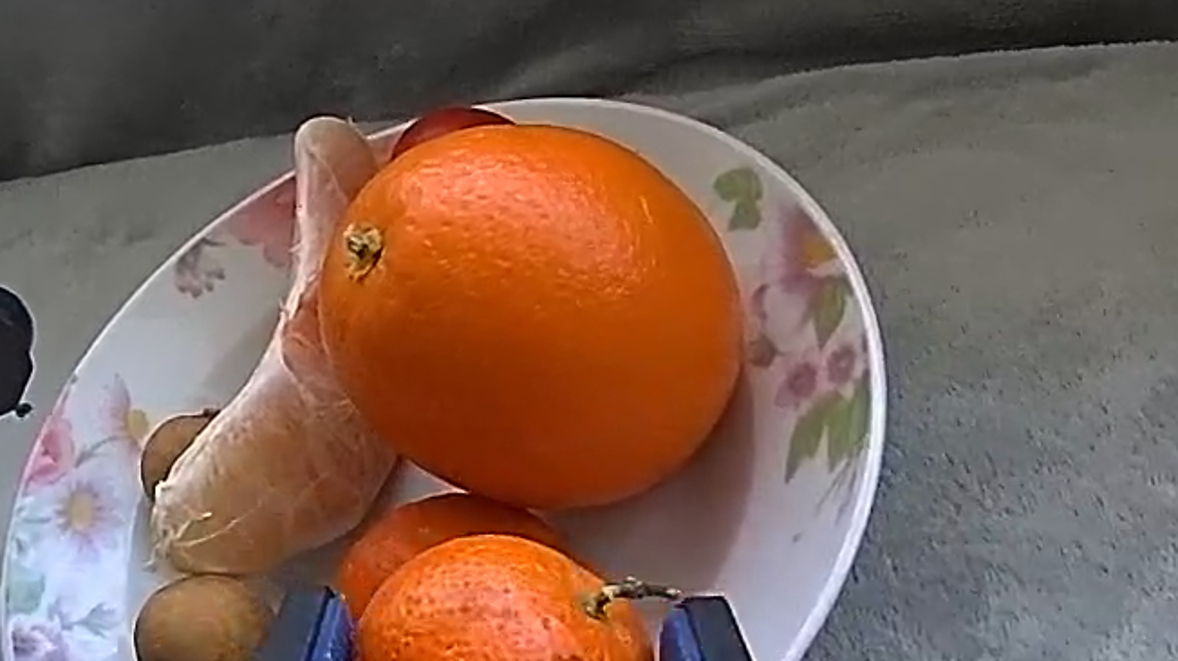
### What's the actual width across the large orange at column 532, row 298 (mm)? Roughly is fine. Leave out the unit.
67

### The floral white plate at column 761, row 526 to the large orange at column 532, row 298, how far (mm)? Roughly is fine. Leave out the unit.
54

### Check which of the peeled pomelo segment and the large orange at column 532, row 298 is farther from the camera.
peeled pomelo segment

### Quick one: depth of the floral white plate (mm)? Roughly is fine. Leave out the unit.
173

